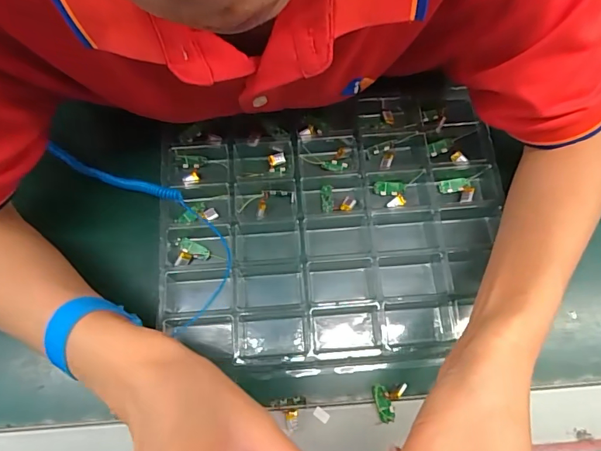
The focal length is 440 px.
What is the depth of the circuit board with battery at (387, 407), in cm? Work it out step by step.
Endpoints: (384, 386), (384, 423)
True size ≈ 2.9 cm
Size in pixels = 423 − 386 = 37 px
Depth = focal length × true size ÷ size in pixels = 440 × 2.9 ÷ 37 = 34.5 cm
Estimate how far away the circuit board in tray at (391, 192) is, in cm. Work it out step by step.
Endpoints: (372, 189), (405, 189)
True size ≈ 2.9 cm
Size in pixels = 405 − 372 = 33 px
Depth = focal length × true size ÷ size in pixels = 440 × 2.9 ÷ 33 = 38.7 cm
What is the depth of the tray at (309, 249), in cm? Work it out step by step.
Endpoints: (161, 225), (497, 225)
True size ≈ 29.4 cm
Size in pixels = 497 − 161 = 336 px
Depth = focal length × true size ÷ size in pixels = 440 × 29.4 ÷ 336 = 38.5 cm
